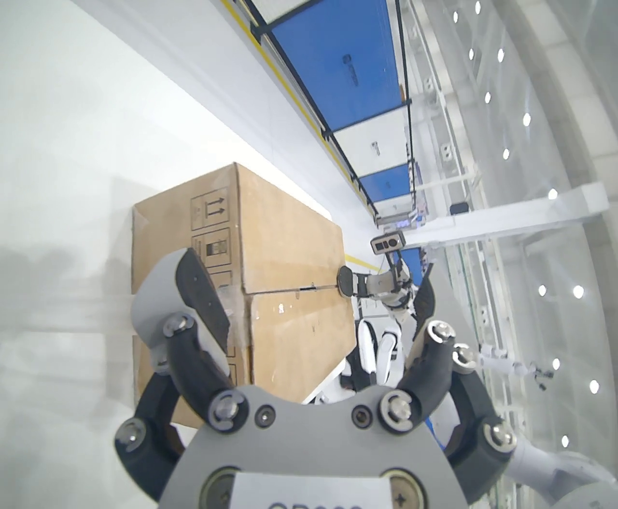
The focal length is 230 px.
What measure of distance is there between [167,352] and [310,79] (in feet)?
9.300

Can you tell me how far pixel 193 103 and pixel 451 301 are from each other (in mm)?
469

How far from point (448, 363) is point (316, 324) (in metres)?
0.245

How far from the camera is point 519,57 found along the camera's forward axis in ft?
12.246

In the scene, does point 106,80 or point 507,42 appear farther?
point 507,42

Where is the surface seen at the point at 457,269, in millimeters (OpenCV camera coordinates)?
(3930, 415, 6279)

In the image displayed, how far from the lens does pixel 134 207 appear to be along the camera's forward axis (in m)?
0.268

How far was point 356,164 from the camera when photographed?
12.327ft

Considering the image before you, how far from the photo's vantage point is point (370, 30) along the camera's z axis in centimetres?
183.8

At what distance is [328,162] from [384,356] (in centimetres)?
247.4

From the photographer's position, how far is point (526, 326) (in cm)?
502.5

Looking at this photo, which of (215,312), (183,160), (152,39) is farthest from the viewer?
(152,39)

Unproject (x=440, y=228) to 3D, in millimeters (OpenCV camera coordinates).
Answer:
(3045, -646, 5581)

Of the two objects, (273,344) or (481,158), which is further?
(481,158)

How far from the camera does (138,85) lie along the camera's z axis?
11.40 inches

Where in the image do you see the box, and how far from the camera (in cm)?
(289, 241), 27.7 cm

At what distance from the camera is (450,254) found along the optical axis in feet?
20.997

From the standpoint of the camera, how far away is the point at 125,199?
10.29 inches
